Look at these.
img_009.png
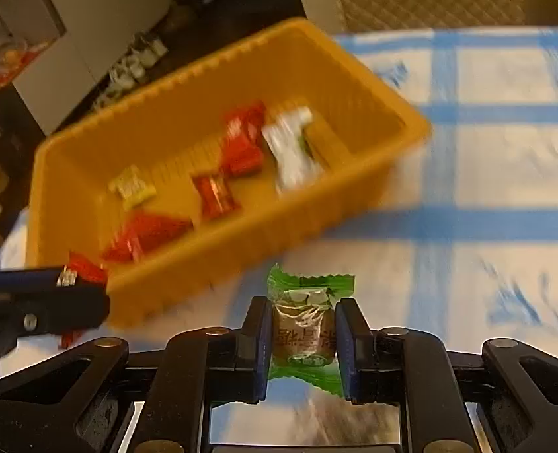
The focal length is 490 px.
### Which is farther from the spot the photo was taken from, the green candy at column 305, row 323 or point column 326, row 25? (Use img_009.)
Point column 326, row 25.

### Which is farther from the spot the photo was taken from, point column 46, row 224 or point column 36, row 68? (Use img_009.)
Point column 36, row 68.

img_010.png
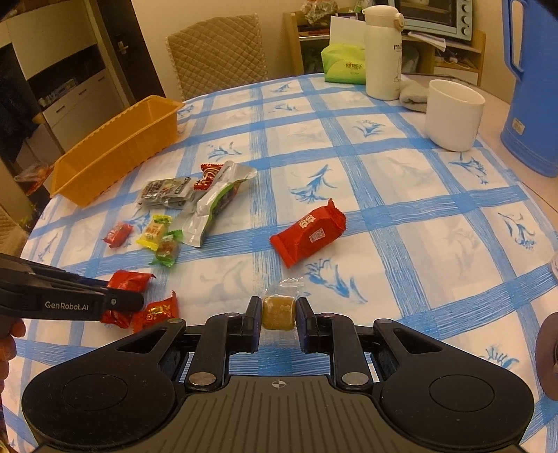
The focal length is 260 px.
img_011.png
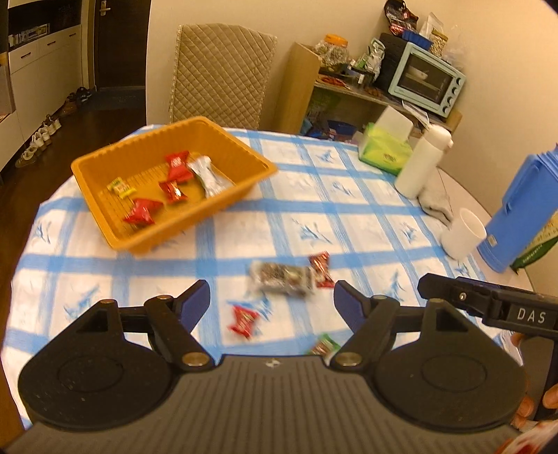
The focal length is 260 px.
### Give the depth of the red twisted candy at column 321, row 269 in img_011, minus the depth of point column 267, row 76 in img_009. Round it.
-8 centimeters.

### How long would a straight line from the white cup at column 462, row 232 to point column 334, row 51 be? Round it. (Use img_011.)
Approx. 99 centimeters.

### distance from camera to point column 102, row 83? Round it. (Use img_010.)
Approx. 201 centimeters.

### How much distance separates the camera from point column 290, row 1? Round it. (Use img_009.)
Approx. 248 centimeters.

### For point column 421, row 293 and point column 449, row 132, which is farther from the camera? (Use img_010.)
Point column 449, row 132.

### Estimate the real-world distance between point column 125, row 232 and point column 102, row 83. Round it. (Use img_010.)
Approx. 301 centimeters.

